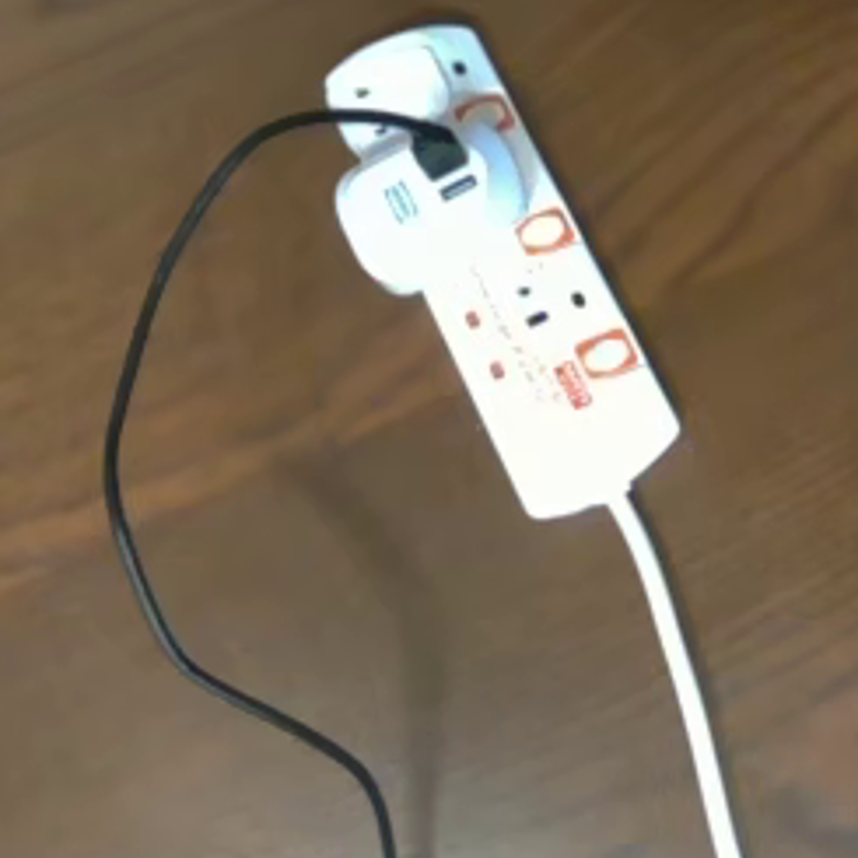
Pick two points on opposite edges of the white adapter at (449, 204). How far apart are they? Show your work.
True size ≈ 20.6 cm
Edges: (364, 47), (607, 497)
Apparent size = √((607 − 364)² + (497 − 47)²) = 511 px
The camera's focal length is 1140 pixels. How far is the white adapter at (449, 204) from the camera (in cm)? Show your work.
Depth = focal length × true size / apparent size = 1140 × 20.6 / 511 = 46.0 cm
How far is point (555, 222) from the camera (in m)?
0.448
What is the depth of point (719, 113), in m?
0.463
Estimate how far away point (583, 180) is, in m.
0.471
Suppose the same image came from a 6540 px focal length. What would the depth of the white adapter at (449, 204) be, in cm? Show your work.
Depth = focal length × true size / apparent size = 6540 × 20.6 / 511 = 263.6 cm
